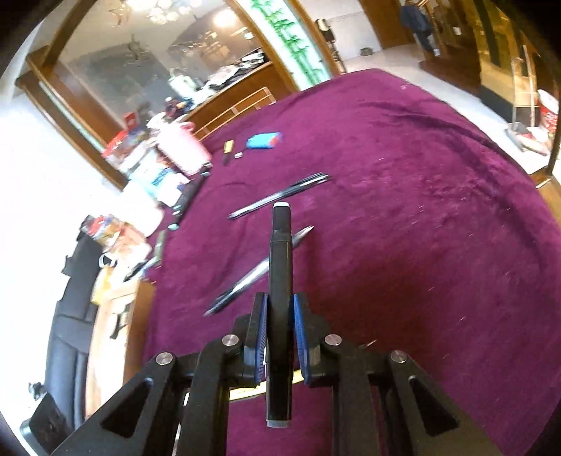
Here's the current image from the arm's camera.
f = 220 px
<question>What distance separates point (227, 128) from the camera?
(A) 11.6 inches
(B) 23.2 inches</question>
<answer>B</answer>
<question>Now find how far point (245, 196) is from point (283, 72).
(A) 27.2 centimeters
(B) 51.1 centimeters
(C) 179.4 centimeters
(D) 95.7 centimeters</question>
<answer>D</answer>
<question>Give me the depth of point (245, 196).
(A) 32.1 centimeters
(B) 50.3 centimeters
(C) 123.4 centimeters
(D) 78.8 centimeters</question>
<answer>A</answer>
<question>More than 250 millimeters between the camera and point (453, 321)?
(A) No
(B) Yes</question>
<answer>A</answer>
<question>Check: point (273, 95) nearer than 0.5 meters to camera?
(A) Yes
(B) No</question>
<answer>B</answer>
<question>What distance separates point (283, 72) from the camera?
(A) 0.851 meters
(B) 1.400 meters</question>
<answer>A</answer>
